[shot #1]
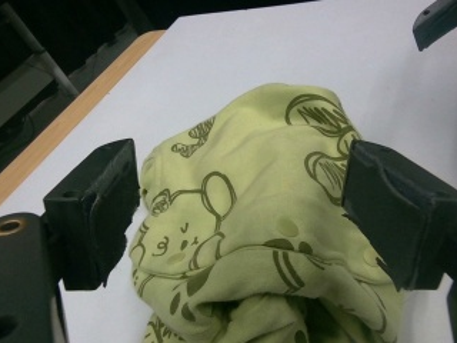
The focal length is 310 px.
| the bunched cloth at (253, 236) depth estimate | 121 mm |
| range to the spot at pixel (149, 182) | 216 mm |
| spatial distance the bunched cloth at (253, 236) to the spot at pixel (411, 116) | 193 mm |
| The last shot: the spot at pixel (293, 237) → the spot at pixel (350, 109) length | 183 mm |
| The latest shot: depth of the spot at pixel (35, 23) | 1762 mm |
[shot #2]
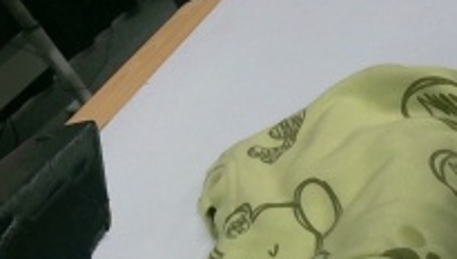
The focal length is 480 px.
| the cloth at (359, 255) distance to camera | 147 mm |
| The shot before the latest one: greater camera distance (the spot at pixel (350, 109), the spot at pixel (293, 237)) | the spot at pixel (350, 109) |
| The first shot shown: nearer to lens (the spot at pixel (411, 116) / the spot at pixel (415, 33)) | the spot at pixel (415, 33) |
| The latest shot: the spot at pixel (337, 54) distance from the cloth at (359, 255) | 272 mm |
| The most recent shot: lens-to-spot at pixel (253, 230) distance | 216 mm |
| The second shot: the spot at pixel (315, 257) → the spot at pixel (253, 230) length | 44 mm |
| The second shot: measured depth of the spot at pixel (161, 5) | 2512 mm |
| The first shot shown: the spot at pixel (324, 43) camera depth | 348 mm |
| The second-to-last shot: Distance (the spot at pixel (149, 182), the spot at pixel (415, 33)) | 192 mm |
